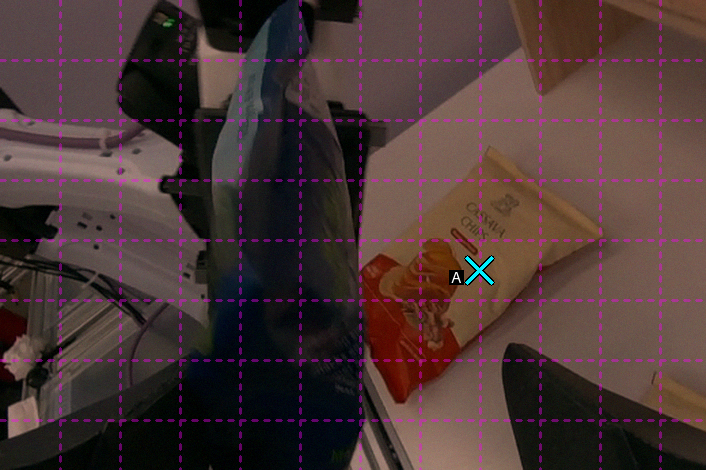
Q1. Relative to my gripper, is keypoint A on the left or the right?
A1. Right.

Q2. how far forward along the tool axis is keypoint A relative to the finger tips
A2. 11.8 inches.

